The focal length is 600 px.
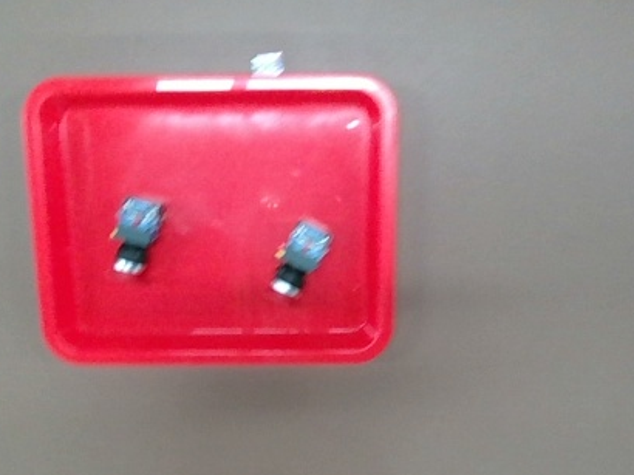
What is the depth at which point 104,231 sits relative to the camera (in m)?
0.571

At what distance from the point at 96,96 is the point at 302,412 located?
0.358 m

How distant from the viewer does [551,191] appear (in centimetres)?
57.9

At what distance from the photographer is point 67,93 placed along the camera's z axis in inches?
20.82

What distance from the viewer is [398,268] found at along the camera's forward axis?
0.584 m

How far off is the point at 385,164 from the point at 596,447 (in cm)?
36.9

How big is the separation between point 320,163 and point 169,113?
147 mm

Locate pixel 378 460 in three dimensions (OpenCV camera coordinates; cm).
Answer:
(6.3, 23.1, 60.7)

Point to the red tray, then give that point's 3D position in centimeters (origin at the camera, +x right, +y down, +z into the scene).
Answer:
[214,322], at (-10.1, 8.4, 58.4)

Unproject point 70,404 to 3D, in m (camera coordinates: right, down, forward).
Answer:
(-0.251, 0.170, 0.592)

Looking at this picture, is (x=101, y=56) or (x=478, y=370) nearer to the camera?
(x=101, y=56)

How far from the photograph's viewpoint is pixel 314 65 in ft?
1.835

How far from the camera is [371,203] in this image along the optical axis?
0.567 metres

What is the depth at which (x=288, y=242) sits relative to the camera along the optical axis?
57.3 cm

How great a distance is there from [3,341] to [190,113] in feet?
0.962

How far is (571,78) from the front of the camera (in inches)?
22.30

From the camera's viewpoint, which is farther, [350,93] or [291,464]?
[291,464]
